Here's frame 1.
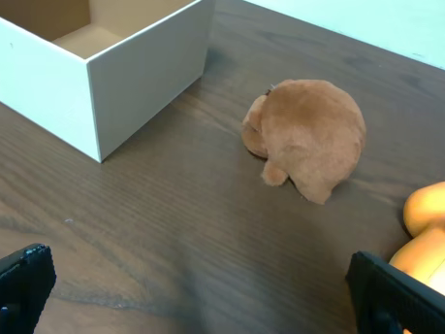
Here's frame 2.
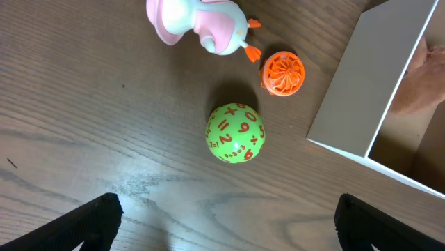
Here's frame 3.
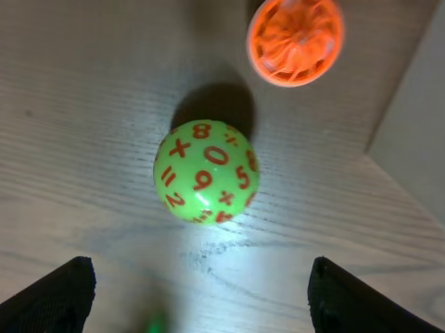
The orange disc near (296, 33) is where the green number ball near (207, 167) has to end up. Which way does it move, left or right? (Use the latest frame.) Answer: right
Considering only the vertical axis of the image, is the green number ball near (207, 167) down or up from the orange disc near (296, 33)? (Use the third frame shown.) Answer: down
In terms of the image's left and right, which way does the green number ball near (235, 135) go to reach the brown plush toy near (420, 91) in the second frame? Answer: right
